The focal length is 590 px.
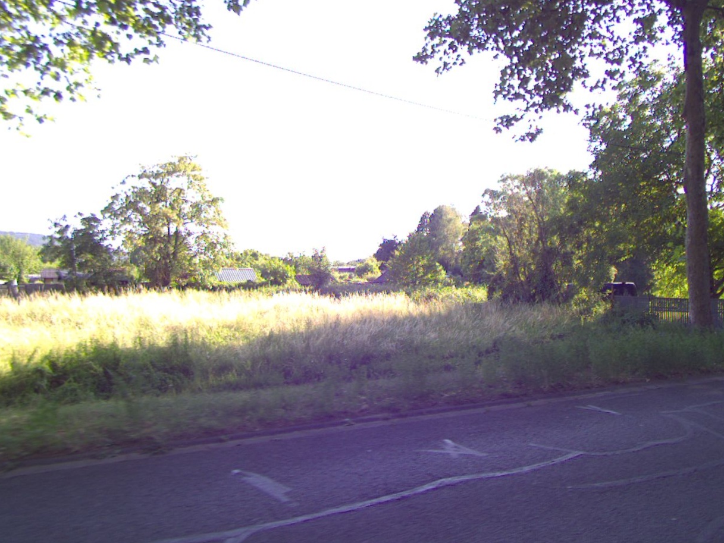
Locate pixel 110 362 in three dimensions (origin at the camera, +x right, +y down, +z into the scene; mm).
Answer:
(-5436, 1892, 12658)

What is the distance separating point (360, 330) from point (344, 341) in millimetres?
542

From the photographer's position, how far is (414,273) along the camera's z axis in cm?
5441

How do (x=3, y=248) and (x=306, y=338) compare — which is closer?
(x=306, y=338)

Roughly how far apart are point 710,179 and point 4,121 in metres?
31.1

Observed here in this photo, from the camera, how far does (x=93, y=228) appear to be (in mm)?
42438

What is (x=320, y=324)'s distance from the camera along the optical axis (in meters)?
18.3

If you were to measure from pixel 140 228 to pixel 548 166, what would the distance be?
42.2 metres

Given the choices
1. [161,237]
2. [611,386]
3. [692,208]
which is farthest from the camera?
[161,237]

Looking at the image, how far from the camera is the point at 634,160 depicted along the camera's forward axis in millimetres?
27016

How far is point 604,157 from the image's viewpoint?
96.8ft

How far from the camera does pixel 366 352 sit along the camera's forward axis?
607 inches

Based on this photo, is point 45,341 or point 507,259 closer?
point 45,341

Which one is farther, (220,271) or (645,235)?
(220,271)

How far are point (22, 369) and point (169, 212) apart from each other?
104 ft

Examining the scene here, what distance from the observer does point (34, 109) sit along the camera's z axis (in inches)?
335

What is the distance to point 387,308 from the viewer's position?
79.7 ft

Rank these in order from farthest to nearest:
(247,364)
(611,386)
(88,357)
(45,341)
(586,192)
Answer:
(586,192) > (45,341) > (247,364) > (88,357) > (611,386)

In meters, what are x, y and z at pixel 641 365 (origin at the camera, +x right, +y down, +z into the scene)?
(3.91, 1.26, 8.24)

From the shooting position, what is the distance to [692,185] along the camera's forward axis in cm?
1160

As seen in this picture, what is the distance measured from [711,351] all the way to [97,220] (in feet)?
134

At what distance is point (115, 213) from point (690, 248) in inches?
1662

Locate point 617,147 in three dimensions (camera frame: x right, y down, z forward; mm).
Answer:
(12376, -5792, 28361)
